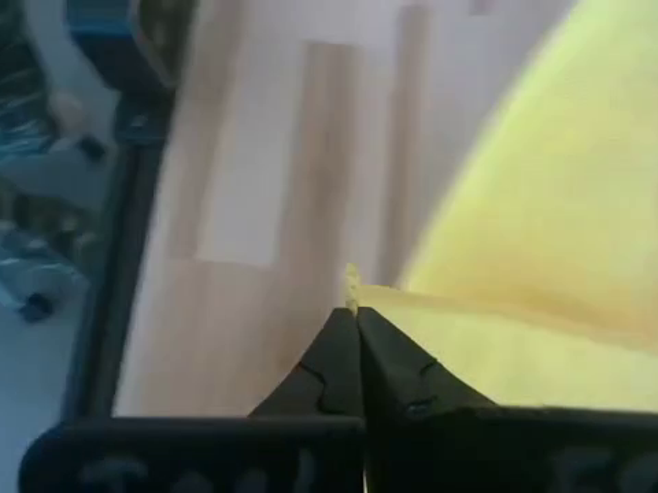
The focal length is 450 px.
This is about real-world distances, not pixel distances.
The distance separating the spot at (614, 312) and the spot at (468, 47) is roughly 5.3 inches.
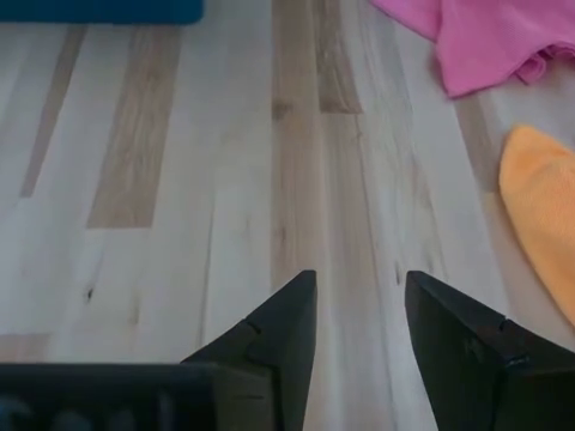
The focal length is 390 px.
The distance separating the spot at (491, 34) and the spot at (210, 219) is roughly 13.8 inches.
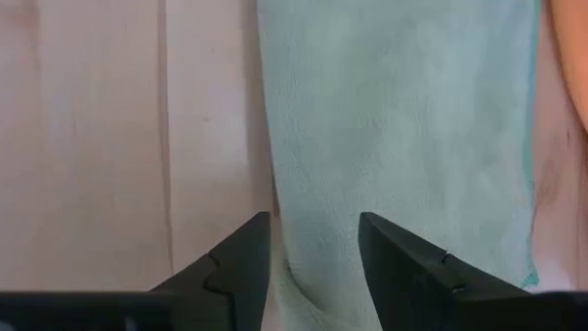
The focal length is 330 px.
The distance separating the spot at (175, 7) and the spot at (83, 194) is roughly 3.3 inches.
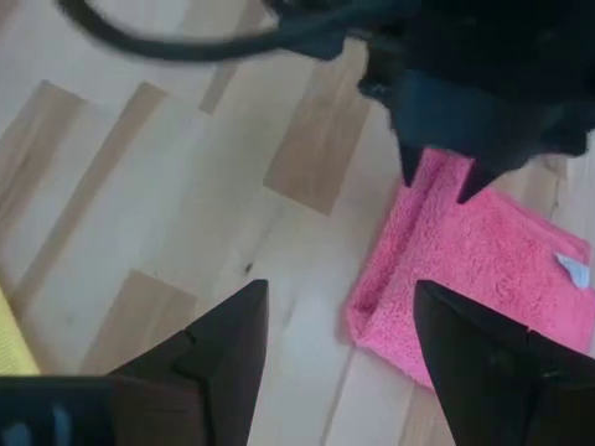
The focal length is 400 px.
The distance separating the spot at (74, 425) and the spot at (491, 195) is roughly 11.5 inches.
